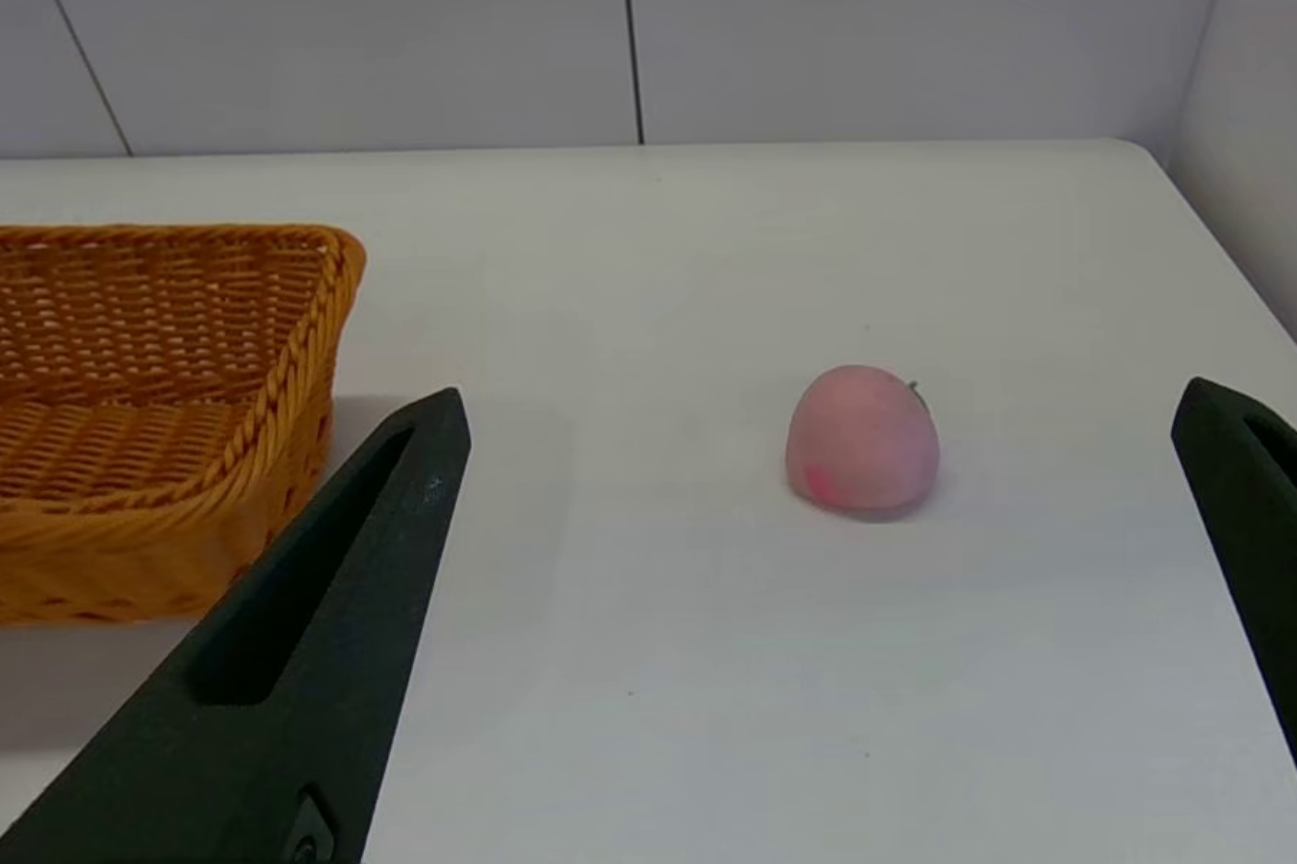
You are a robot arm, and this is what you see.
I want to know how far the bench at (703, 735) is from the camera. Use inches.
12.7
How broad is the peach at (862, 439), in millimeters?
65
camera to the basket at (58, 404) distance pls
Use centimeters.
47.5
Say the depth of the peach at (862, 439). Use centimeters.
37.8
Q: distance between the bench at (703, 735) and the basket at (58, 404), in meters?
0.390
